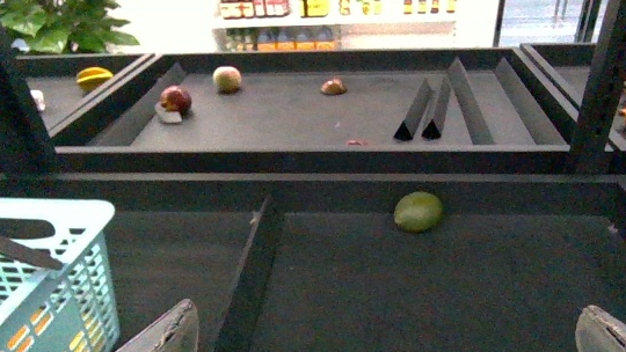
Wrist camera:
The basket located at (30,306), relative to the gripper: left side or right side?
left
remaining fingertip advance to the basket located at (30,306) in centimeters? Number only.
23.3
